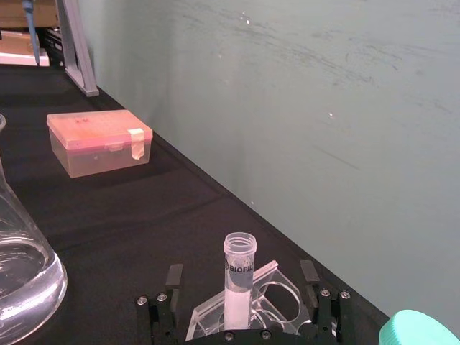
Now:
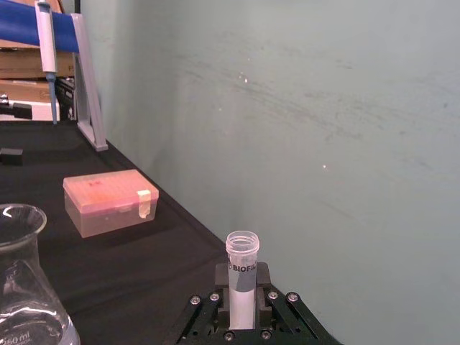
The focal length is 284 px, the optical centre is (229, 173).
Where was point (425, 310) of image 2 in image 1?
[428, 259]
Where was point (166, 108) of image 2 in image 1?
[162, 59]
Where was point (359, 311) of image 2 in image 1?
[360, 262]
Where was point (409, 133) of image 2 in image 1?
[427, 72]
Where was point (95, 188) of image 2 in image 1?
[83, 125]
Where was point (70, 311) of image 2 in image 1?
[55, 247]
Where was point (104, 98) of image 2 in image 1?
[96, 51]
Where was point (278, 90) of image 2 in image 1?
[283, 31]
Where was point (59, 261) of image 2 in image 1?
[45, 200]
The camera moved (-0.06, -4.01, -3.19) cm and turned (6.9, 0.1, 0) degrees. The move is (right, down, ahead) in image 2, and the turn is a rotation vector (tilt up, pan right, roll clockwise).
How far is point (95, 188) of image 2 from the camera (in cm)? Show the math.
Match in image 1: (83, 125)
Lens distortion: small
With the camera's turn undone = (83, 125) rotated by (-6.9, -0.1, 0) degrees = (84, 160)
Parallax in y = 160 - 188 = -28 px
Pixels from centre = 160 - 173 = -13 px
Depth = (focal length * move down - pixels from centre * move ahead) / parallax = (284 * (-4.01) - (-13) * (-3.19)) / (-28) = (-1138.84 - 41.47) / (-28) = -1180.31 / (-28) = 42.2 cm
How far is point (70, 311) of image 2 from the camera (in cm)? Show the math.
Match in image 1: (55, 247)
Lens distortion: small
With the camera's turn undone = (55, 247) rotated by (-6.9, -0.1, 0) degrees = (47, 285)
Parallax in y = 285 - 311 = -26 px
Pixels from centre = 285 - 173 = 112 px
Depth = (focal length * move down - pixels from centre * move ahead) / parallax = (284 * (-4.01) - 112 * (-3.19)) / (-26) = (-1138.84 - (-357.28)) / (-26) = -781.56 / (-26) = 30.1 cm
